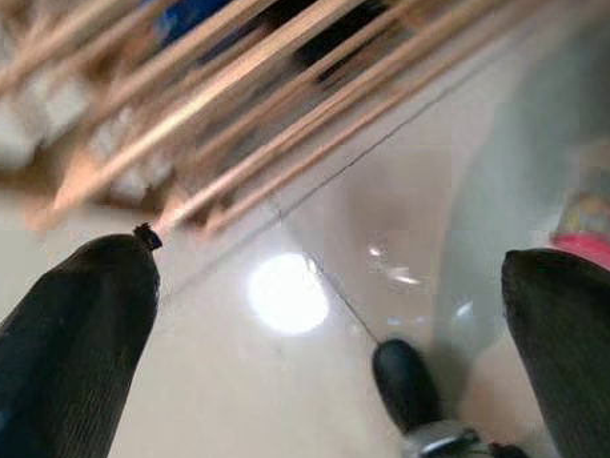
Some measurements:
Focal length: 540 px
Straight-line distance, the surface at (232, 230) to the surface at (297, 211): 9 cm.
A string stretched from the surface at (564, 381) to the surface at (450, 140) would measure 63 cm.
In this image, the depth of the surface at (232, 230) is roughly 70 cm.
